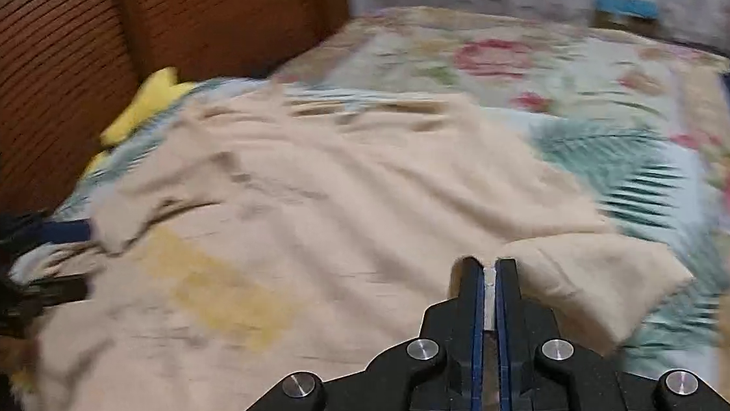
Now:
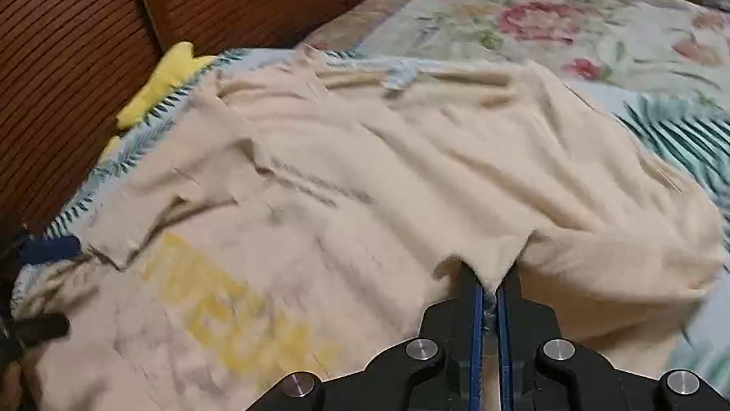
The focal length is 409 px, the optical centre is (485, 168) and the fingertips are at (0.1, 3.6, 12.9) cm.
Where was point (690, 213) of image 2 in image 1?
[583, 221]
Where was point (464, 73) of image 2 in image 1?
[405, 103]
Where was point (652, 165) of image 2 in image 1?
[545, 177]
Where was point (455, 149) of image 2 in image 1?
[393, 164]
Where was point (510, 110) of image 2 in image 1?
[436, 133]
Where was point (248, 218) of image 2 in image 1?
[228, 215]
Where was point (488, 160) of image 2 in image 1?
[417, 170]
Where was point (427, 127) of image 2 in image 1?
[371, 147]
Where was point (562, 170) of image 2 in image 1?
[475, 177]
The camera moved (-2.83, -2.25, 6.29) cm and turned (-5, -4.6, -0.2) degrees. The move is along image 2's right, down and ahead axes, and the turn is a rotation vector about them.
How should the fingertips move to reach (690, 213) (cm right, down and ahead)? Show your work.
Same point in image 1: (583, 221)
Lens distortion: too large to triangulate
Estimated depth ~ 22.3 cm
Right of the camera ~ 12.3 cm
Down from the camera ~ 2.7 cm
Offset = (right, down, depth) - fingertips = (12.3, 2.7, 22.3) - (0.1, 3.6, 12.9) = (12.2, -0.9, 9.4) cm
Between the fingers? no
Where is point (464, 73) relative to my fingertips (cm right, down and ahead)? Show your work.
Same point in image 1: (405, 103)
Lens distortion: too large to triangulate
Estimated depth ~ 33.2 cm
Right of the camera ~ -1.7 cm
Down from the camera ~ -7.9 cm
Offset = (right, down, depth) - fingertips = (-1.7, -7.9, 33.2) - (0.1, 3.6, 12.9) = (-1.8, -11.5, 20.3) cm
Between the fingers? no
